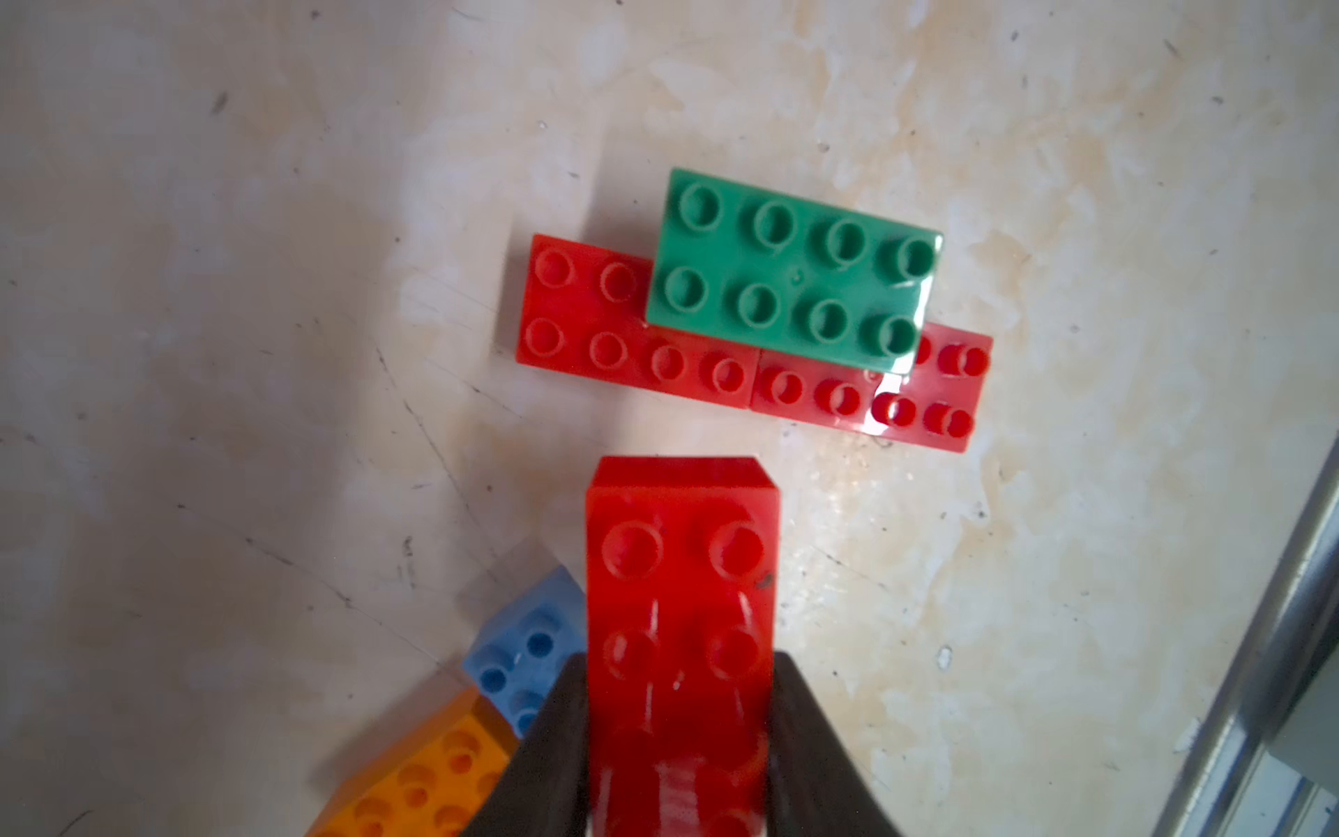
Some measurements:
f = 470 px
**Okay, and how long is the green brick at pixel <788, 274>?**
6.1 cm

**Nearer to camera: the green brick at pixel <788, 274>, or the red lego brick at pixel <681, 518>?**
the red lego brick

